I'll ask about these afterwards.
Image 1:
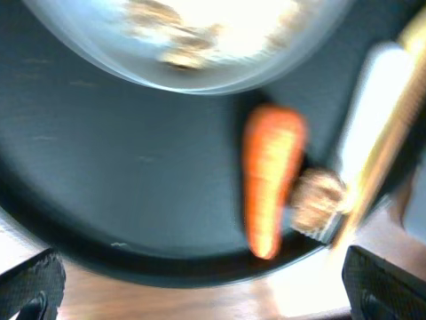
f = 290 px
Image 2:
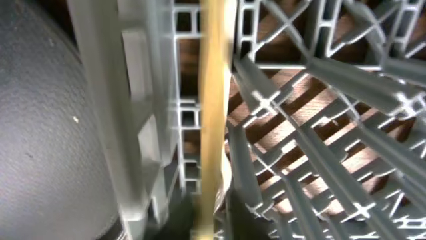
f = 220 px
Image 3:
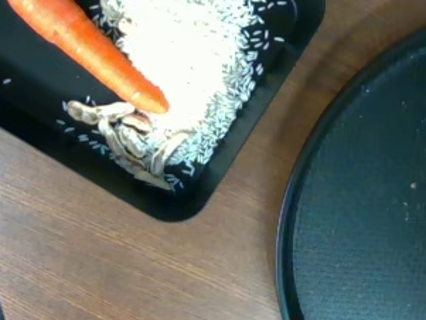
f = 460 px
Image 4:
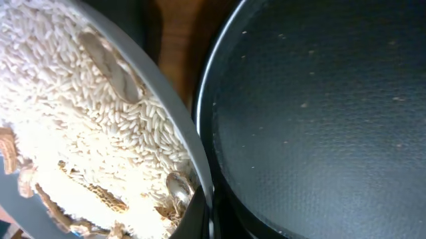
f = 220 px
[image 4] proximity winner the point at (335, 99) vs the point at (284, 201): the point at (335, 99)
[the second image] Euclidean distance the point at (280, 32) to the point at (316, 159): 8.5 centimeters
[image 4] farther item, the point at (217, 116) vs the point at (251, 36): the point at (217, 116)
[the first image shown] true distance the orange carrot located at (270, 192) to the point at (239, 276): 8.7 centimeters
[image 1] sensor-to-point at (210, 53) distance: 18.1 centimeters
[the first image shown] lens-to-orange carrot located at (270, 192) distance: 21.3 centimeters
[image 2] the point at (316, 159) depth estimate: 12.8 centimeters
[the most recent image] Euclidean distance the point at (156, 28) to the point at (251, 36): 8.5 centimeters
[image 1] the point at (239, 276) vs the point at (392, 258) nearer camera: the point at (239, 276)
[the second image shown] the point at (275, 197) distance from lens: 20.0 centimeters
